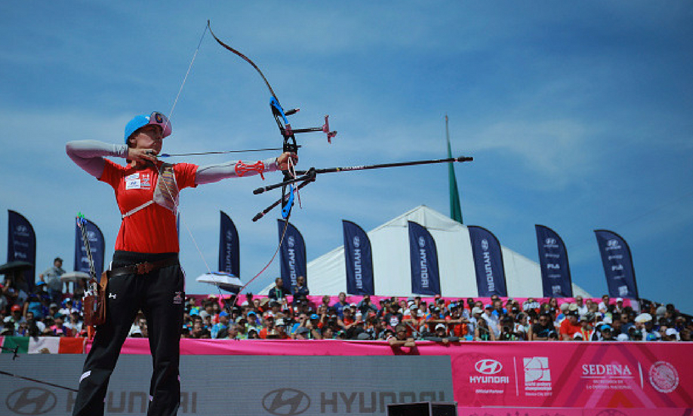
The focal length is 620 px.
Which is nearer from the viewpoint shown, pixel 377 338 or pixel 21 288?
pixel 377 338

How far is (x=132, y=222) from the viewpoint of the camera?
4449mm

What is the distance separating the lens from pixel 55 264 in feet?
55.3

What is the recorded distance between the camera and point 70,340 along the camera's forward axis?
9.04m

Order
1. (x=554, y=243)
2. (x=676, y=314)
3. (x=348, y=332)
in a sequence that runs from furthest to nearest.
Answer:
(x=554, y=243) > (x=676, y=314) > (x=348, y=332)

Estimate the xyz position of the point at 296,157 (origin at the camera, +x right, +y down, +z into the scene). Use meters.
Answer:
(-0.39, -0.40, 4.86)

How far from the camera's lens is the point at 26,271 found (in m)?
18.2

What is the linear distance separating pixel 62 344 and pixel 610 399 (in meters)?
8.59

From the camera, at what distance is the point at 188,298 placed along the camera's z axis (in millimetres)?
16734

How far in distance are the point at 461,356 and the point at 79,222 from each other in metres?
6.86

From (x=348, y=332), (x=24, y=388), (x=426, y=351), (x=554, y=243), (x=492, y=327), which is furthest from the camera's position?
(x=554, y=243)

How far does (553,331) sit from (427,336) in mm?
3149

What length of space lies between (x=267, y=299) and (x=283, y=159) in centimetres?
1309

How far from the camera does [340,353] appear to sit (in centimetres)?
973

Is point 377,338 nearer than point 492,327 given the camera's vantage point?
Yes

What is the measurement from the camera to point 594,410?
7234 millimetres

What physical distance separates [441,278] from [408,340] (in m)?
21.2

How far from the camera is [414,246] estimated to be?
77.7 ft

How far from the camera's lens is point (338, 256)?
3125cm

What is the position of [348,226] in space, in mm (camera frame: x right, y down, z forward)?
(67, 710, 24000)

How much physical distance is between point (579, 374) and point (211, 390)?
6.33 metres

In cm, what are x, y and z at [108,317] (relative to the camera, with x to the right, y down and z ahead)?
(-164, 76, 428)

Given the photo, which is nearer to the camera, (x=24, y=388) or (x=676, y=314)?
(x=24, y=388)
